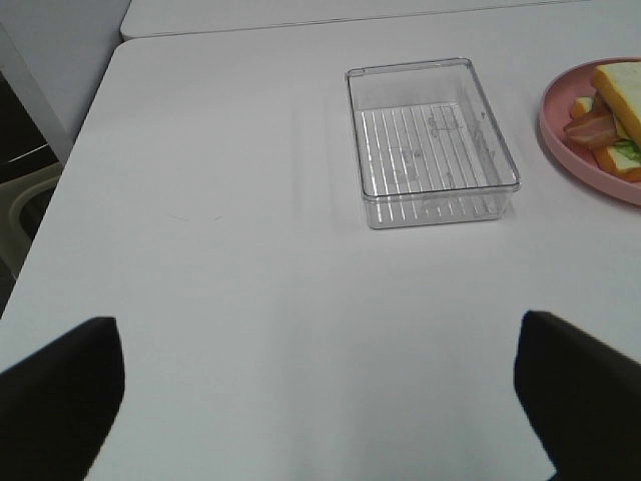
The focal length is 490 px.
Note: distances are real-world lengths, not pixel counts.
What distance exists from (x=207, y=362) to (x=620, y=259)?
34.7 cm

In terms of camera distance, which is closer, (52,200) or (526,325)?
(526,325)

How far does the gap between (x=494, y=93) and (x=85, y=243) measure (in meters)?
0.46

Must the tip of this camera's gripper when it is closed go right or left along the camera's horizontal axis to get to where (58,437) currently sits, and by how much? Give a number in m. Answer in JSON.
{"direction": "left", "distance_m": 0.049}

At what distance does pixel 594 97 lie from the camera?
50.1cm

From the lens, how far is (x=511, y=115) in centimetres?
54.2

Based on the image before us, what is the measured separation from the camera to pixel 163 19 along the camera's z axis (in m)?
0.73

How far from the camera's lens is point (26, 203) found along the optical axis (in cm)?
82.4

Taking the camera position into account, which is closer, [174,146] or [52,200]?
[52,200]

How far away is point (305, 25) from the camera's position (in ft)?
2.28

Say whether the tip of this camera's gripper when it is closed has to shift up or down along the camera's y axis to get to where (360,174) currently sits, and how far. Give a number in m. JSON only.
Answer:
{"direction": "up", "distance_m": 0.071}

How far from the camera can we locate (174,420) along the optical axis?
1.163 feet

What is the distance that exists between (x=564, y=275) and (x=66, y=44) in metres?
0.58

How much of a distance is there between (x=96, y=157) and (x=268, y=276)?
25.8 centimetres

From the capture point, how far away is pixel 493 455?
12.83 inches

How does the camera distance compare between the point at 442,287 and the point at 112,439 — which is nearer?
the point at 112,439

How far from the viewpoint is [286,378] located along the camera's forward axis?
368mm

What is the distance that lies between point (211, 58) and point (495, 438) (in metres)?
0.55

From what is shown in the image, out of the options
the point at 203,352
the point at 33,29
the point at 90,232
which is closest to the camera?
the point at 203,352

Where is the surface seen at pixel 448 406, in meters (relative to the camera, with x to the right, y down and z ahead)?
(0.090, 0.131, 0.348)

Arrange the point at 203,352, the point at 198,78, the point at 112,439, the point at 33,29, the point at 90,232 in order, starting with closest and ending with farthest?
the point at 112,439, the point at 203,352, the point at 90,232, the point at 33,29, the point at 198,78

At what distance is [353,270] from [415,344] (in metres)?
0.08

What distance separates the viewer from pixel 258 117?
571mm

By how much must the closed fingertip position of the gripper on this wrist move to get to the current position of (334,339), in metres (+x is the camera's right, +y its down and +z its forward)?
(0.012, 0.063, 0.265)

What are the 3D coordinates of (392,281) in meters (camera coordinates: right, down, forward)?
(0.062, 0.053, 0.417)

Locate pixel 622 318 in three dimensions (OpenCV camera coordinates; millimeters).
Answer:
(233, 76, 382)

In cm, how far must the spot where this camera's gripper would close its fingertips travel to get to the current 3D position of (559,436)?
5.5
